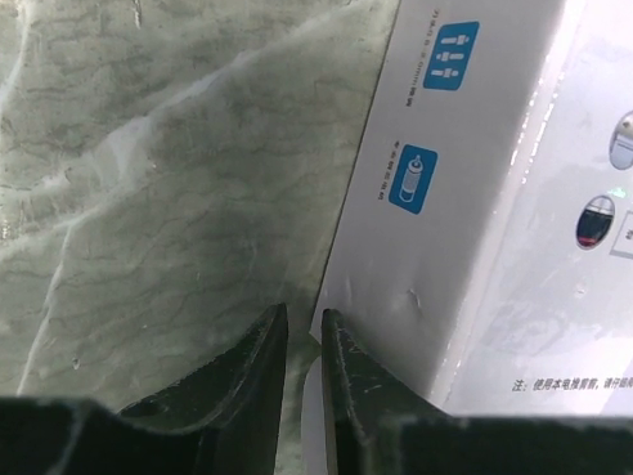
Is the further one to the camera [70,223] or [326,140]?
[326,140]

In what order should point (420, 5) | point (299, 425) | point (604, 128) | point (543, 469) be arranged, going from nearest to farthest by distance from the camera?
point (543, 469) < point (604, 128) < point (420, 5) < point (299, 425)

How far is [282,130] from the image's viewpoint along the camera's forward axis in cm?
14.2

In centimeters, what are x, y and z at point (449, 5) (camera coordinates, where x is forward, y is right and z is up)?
(12.5, 3.3, 5.7)

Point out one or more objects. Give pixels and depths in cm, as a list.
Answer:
- box [520, 166]: 10.8 cm

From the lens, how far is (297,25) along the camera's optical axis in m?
0.135

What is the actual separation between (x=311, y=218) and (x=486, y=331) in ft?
0.204

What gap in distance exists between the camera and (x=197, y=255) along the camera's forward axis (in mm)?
142

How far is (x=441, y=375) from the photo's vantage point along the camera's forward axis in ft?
0.389

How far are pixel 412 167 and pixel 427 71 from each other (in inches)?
0.97

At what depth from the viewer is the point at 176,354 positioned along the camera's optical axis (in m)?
0.149

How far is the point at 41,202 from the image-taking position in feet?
0.398

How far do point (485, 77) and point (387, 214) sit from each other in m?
0.042

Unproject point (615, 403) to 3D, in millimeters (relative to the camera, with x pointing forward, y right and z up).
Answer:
(151, 93, -51)

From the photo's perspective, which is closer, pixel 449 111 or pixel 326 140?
pixel 449 111

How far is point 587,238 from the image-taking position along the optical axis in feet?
0.404

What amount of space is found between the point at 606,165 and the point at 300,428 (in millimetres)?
129

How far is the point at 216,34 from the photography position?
0.418 ft
